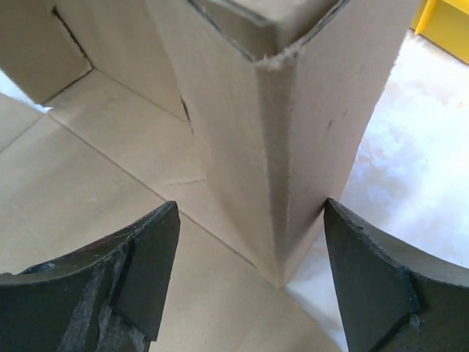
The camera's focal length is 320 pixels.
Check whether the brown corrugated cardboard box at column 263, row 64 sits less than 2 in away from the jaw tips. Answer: No
